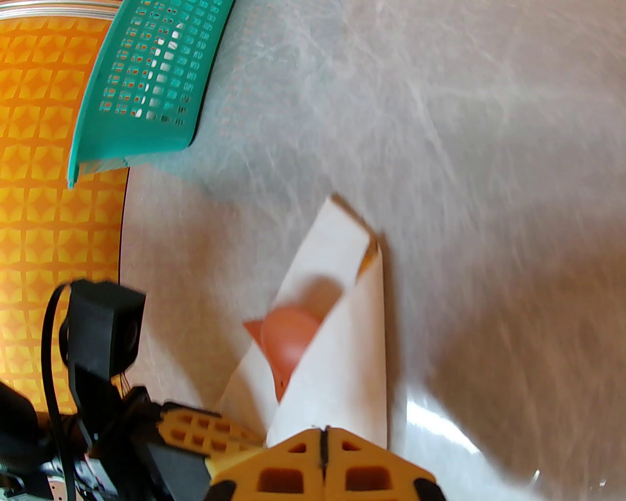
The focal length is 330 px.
What is the depth value of the spot at pixel <53, 357>, in millimetres? Just the number.
464
Report the depth difference of the spot at pixel <224, 91> with respect to the spot at pixel <434, 264>. Give it in millimetres. Just the number.
109
What depth would a depth sensor at the camera report for the spot at pixel <446, 342>, in millimetres? Just the number.
97
Looking at this photo, what's the depth of the spot at pixel <190, 349>, in millimetres? Just the number.
247
Can you estimate how far the spot at pixel <446, 342> is from the spot at pixel <53, 357>, in millimetres? Just the number.
692
